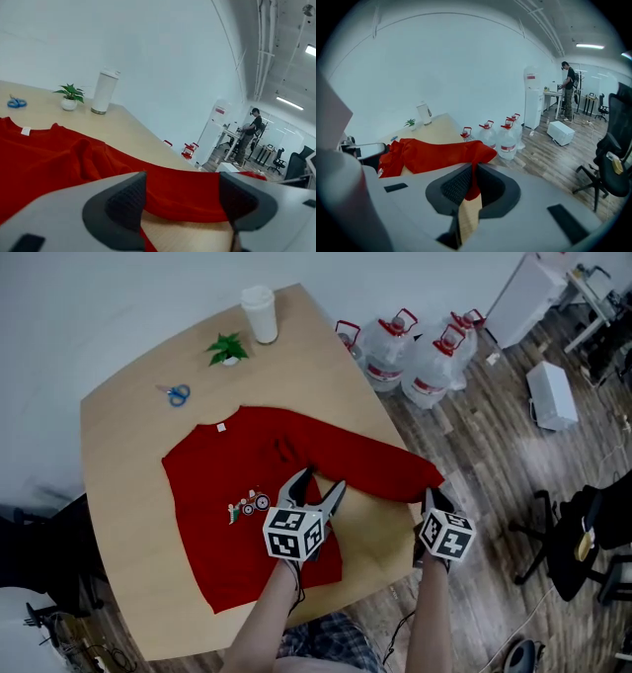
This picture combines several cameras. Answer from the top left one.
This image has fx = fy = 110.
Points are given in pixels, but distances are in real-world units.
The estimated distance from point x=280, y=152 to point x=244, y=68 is 405 centimeters.
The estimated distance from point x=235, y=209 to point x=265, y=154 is 540 centimeters.
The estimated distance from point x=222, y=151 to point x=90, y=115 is 371 centimeters.
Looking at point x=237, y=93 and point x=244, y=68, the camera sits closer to point x=244, y=68.
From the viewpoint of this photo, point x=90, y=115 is 41 centimeters away.
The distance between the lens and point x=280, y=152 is 257 centimeters.
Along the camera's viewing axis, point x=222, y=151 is 308 centimeters out.
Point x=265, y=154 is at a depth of 294 centimeters.
